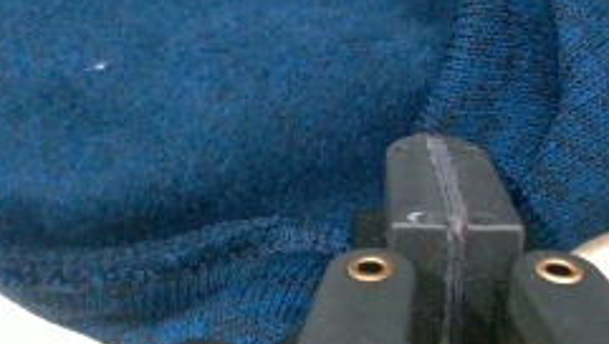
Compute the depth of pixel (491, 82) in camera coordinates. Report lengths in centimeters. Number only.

10.7

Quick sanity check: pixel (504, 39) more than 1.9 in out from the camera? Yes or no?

yes

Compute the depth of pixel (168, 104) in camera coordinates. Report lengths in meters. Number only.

0.117

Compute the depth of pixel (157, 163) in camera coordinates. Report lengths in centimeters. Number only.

10.7

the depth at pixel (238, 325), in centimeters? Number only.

9.5

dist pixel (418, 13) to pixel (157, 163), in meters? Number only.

0.069

